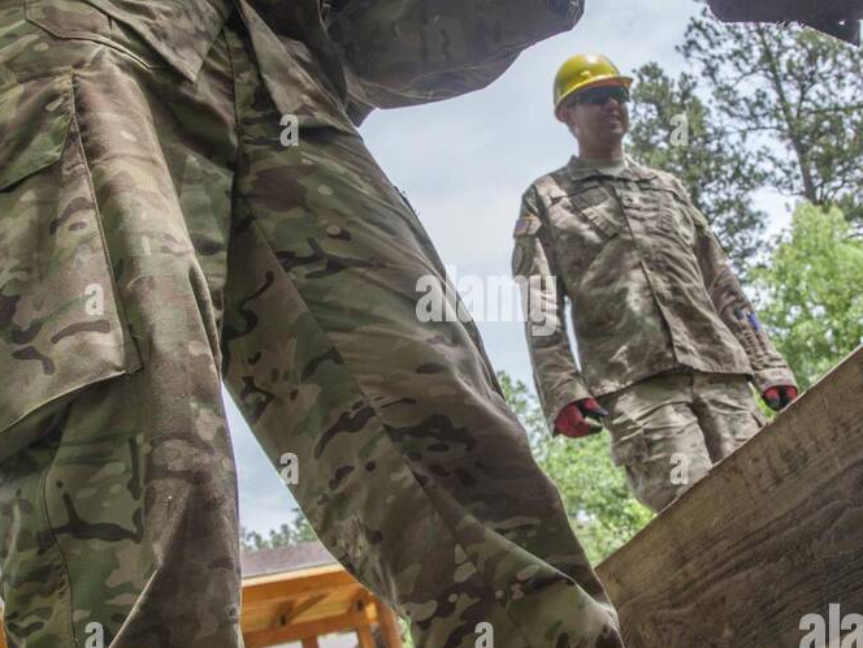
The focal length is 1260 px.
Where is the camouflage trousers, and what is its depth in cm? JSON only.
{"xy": [679, 430], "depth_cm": 284.9}
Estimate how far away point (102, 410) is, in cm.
101.2
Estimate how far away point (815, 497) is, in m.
1.32
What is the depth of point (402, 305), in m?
1.25
